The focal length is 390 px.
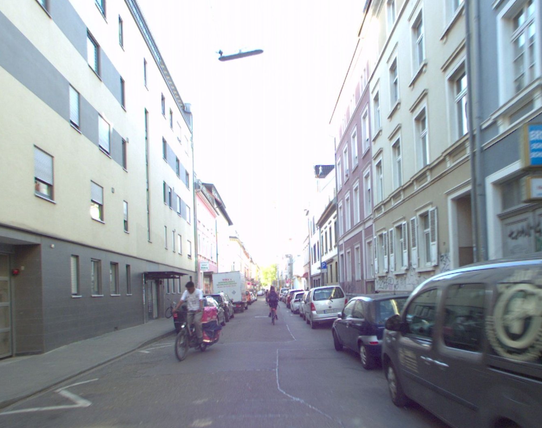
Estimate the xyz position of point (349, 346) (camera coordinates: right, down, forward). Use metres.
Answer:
(1.75, 2.91, 8.38)

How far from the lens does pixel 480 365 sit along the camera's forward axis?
2.81 metres

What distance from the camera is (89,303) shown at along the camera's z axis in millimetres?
13648

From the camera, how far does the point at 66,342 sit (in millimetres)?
11812

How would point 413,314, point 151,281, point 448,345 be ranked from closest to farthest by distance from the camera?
point 448,345
point 413,314
point 151,281

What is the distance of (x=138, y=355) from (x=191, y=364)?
9.49ft

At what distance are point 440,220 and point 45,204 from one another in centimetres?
1186

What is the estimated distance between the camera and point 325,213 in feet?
116

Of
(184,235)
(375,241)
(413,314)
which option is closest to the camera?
(413,314)

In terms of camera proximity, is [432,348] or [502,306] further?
[432,348]

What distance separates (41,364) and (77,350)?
82.2 inches

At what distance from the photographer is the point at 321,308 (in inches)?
600

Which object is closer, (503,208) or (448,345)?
(448,345)

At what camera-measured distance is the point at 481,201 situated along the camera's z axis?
9.72m

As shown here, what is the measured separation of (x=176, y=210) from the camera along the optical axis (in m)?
28.5

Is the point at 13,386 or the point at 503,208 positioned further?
the point at 503,208

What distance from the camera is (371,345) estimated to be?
23.1 feet

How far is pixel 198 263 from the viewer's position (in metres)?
35.2

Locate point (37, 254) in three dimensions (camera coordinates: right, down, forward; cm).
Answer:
(-668, 116, 1114)

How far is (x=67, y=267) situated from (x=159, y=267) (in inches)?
409

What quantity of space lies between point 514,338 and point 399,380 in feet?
8.24

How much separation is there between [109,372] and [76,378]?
0.62 m

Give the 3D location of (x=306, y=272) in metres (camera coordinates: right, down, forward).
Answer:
(4.87, 8.14, 53.95)
